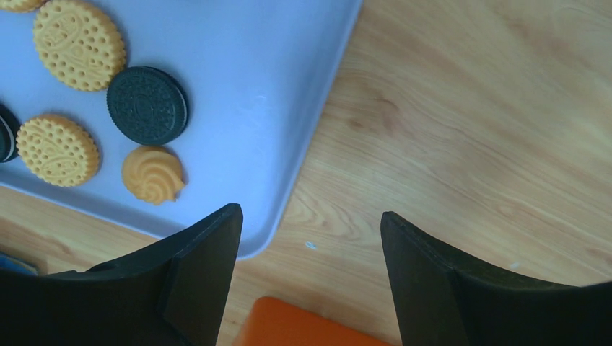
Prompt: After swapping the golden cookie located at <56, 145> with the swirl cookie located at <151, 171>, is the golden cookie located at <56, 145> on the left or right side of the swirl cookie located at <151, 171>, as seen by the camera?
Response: Right.

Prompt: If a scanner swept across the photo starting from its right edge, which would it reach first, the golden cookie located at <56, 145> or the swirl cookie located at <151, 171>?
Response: The swirl cookie.

